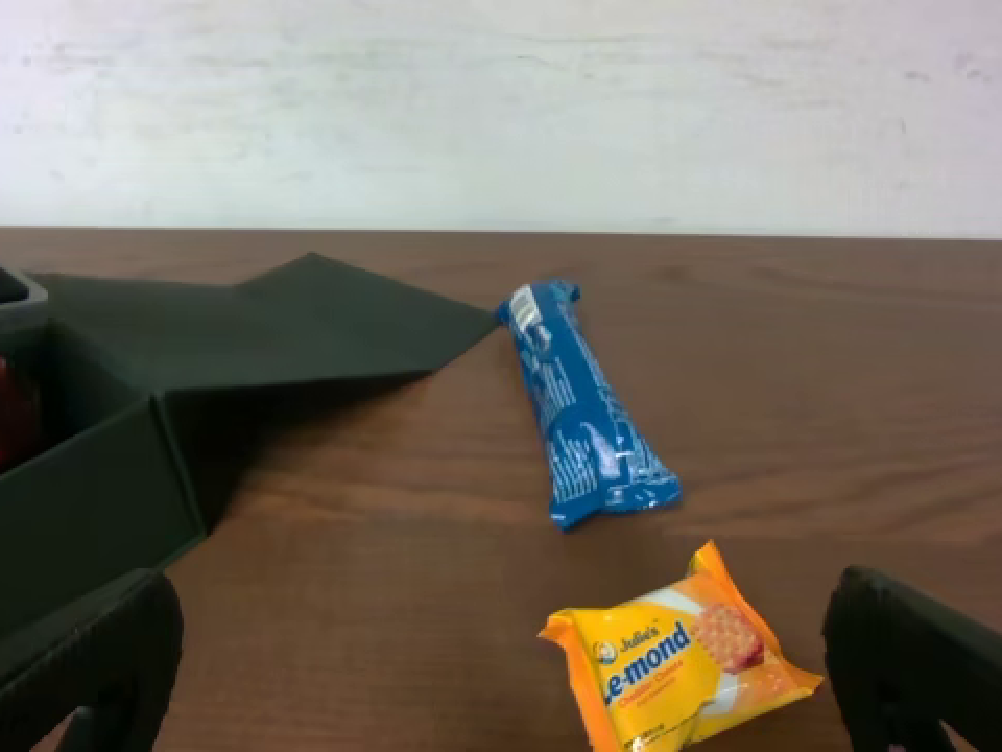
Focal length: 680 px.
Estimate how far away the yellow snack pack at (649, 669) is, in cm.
25.2
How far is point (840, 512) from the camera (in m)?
0.32
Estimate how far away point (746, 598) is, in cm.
27.8
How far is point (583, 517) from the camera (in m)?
0.30
